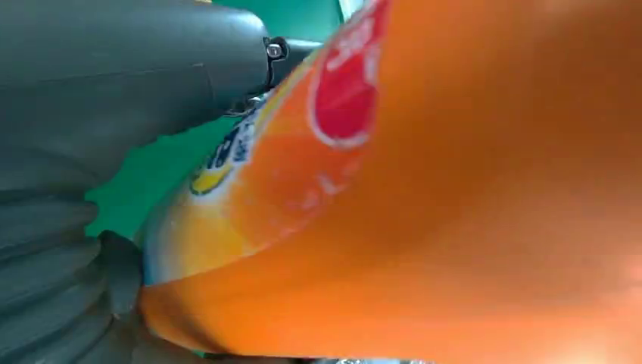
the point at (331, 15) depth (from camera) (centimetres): 59
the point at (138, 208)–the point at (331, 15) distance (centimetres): 47
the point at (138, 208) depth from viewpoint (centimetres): 32
